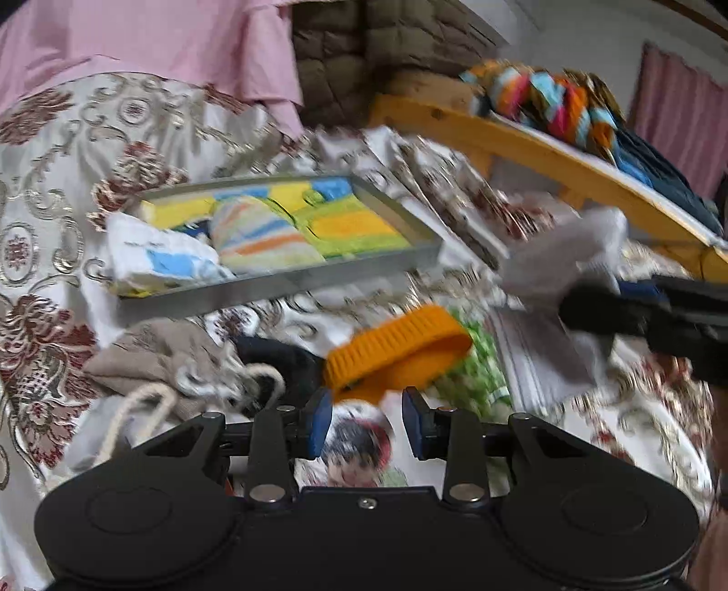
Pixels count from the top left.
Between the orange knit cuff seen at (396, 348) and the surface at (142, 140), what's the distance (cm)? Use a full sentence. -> The surface at (142, 140) lies at a distance from the orange knit cuff seen at (396, 348) of about 47.5 centimeters.
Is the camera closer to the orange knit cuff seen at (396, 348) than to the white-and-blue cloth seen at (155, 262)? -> yes
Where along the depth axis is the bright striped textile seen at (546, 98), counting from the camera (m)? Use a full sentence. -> Along the camera's viewing axis, the bright striped textile seen at (546, 98) is 0.467 meters out.
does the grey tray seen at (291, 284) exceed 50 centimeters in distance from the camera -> no
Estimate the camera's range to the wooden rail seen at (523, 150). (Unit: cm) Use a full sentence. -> In this image, the depth of the wooden rail seen at (523, 150) is roughly 51.0 centimeters.
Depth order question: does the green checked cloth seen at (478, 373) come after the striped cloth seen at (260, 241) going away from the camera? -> no
